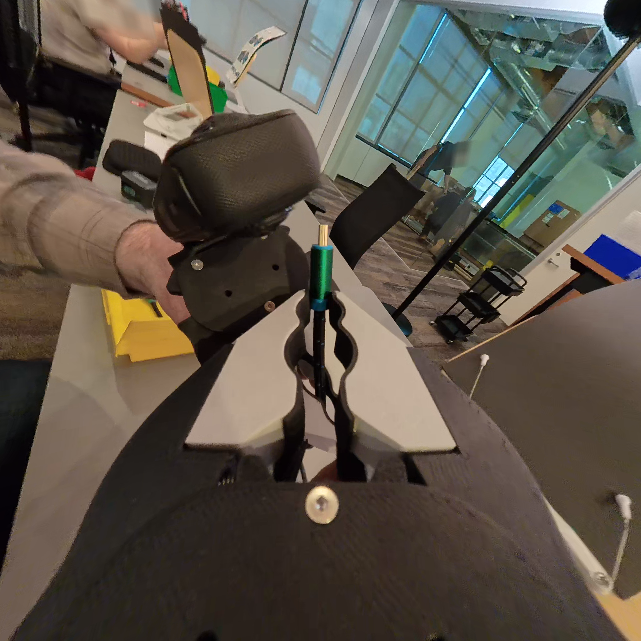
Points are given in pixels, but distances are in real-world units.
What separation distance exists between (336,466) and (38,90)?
7.637 ft

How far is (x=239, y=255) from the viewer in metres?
0.148

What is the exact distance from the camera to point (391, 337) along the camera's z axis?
0.328 feet

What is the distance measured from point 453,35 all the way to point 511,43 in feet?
3.383

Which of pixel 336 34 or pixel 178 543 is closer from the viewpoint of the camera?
pixel 178 543

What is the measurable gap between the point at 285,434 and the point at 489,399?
41.6cm

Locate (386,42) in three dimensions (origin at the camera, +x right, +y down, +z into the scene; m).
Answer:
(0.976, -4.116, 3.982)

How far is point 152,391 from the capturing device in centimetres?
37.4

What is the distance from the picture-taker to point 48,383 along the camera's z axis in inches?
12.88

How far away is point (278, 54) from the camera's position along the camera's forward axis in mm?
3904

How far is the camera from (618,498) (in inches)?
11.94

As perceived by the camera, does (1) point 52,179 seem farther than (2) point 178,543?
Yes

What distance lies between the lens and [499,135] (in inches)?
165.15

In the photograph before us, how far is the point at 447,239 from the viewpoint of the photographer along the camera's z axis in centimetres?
429.4

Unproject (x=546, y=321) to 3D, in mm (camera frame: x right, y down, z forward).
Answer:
(358, 1, 427)

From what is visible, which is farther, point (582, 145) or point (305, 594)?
point (582, 145)

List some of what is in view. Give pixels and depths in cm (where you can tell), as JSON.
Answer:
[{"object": "pole stand", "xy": [520, 173], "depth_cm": 149.6}, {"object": "black HDMI cable", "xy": [318, 347]}, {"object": "black chair", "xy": [374, 208], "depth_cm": 130.8}, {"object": "black round board", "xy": [555, 381], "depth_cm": 38.1}]

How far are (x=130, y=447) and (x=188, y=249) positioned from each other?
10.5cm
